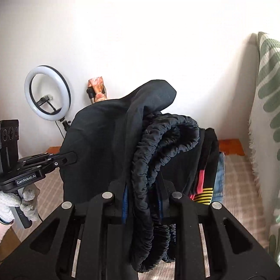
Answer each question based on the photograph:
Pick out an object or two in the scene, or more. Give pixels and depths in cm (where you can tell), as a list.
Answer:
- pants [100,151]
- tripod [47,97]: 47.5 cm

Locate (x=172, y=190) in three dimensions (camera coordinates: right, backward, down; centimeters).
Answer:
(2.2, -8.4, 3.5)

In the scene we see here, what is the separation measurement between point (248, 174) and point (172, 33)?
47.4 cm

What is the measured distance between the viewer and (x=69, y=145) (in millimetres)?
201

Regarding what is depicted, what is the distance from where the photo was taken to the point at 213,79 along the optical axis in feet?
1.058

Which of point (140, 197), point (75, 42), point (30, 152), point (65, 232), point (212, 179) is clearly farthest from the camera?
point (30, 152)

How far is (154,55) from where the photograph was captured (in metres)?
0.326

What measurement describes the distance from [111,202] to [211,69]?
404 mm

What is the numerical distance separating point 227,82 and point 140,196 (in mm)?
409

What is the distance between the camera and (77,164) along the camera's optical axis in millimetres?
190

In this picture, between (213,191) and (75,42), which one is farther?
(75,42)

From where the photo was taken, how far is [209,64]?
29.7cm

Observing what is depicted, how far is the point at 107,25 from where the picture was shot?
0.916 feet

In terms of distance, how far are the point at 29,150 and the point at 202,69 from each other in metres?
1.644

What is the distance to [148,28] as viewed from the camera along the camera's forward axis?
10.72 inches

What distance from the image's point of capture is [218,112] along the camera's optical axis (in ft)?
1.269

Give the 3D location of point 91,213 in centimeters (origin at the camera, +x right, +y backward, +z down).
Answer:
(-2.7, -6.1, 4.0)

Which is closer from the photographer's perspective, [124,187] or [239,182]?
[124,187]
